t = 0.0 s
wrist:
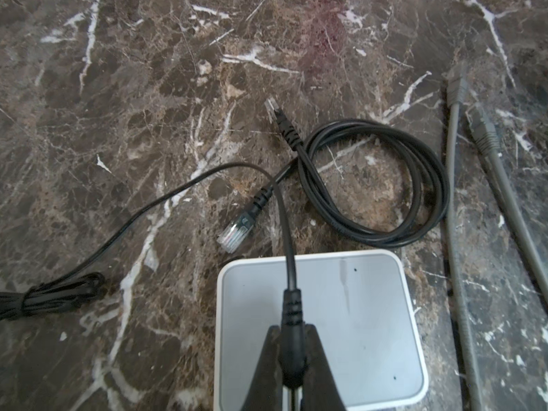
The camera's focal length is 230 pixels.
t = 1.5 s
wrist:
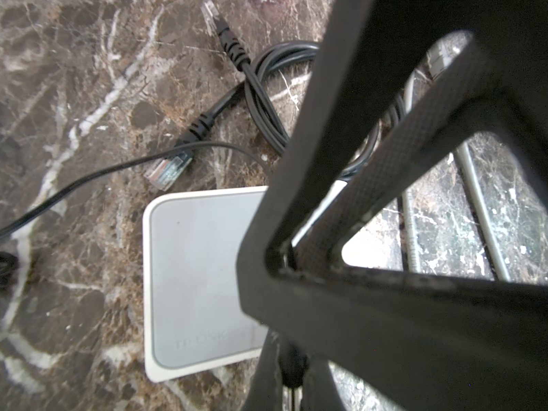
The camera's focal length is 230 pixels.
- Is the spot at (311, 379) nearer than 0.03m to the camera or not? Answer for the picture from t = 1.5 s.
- no
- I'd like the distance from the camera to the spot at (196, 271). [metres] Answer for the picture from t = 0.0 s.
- 0.148m
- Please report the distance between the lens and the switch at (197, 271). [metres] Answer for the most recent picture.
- 0.102m
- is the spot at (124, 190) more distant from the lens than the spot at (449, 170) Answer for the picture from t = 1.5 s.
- no
